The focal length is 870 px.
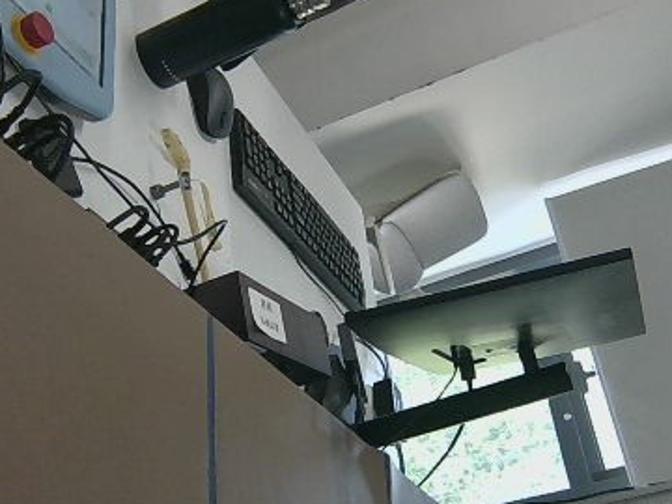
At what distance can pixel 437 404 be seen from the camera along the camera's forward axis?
1188 mm

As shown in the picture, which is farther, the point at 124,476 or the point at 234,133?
the point at 234,133

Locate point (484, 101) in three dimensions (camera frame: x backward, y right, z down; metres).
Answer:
(-2.393, 0.400, -0.404)

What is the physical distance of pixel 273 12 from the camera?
3.239 ft

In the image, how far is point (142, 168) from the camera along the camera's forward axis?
942 millimetres

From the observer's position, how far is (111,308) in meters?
0.601

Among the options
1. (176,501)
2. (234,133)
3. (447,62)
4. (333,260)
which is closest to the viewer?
(176,501)

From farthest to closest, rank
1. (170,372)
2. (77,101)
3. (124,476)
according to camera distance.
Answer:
(77,101)
(170,372)
(124,476)

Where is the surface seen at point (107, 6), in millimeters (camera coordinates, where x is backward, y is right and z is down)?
(-920, -239, -256)

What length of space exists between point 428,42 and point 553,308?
1396 mm

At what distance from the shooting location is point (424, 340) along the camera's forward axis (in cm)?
108.7

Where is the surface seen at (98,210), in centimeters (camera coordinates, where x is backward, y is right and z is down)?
(-83.2, -22.8, -4.0)

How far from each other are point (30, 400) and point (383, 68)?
1.935 metres

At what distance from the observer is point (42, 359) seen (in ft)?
1.684

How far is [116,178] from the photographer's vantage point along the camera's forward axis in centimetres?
88.5

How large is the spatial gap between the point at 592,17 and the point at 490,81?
295mm

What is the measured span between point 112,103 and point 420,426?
1.995ft

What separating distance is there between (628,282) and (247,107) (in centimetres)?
62.9

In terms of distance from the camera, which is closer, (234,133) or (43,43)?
(43,43)

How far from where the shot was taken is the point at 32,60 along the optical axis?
75.4 centimetres

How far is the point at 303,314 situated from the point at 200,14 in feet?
1.222

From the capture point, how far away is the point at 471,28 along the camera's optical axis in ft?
7.403

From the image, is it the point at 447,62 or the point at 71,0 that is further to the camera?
the point at 447,62
